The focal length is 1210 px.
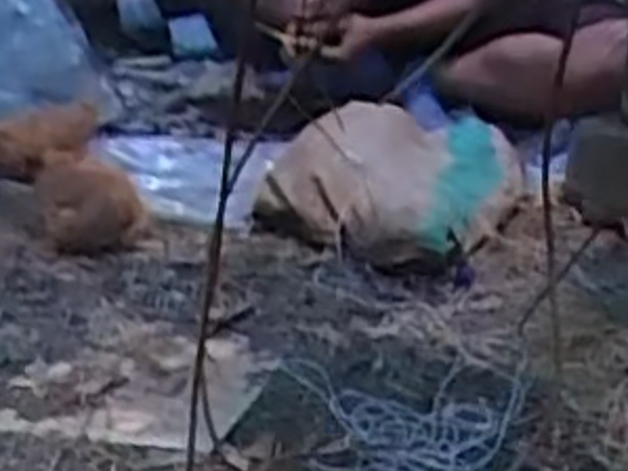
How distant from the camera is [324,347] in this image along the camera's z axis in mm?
1251

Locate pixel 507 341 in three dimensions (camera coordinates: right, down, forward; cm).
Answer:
(20.9, 11.4, 129.8)

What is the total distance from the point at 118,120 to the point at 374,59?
64.2 centimetres

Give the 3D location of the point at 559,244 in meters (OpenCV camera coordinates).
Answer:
(0.375, 0.014, 1.836)

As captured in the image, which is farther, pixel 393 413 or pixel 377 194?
pixel 377 194

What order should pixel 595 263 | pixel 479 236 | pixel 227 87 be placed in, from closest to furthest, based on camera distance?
pixel 595 263
pixel 479 236
pixel 227 87

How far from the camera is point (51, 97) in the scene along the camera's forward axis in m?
2.004

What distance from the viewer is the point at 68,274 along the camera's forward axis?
143.4 cm

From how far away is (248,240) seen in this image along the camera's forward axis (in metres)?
1.526

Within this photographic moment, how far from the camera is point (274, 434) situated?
105.6cm

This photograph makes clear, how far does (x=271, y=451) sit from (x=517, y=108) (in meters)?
1.284

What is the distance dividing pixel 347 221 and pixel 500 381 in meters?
0.370

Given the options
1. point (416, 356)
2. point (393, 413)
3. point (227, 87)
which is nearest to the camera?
point (393, 413)

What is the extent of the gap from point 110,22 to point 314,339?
5.710 feet

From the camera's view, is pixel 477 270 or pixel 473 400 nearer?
pixel 473 400

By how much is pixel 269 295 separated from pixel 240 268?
0.097 m

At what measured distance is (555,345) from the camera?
129.5cm

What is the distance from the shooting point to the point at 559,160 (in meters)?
1.695

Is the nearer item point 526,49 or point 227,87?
point 526,49

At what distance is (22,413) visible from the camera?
1068 mm

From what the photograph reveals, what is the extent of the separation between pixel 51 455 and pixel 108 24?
197.9 centimetres

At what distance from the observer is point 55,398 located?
1.096m

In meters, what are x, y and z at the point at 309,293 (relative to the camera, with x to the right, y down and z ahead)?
(-0.004, 0.066, 1.380)
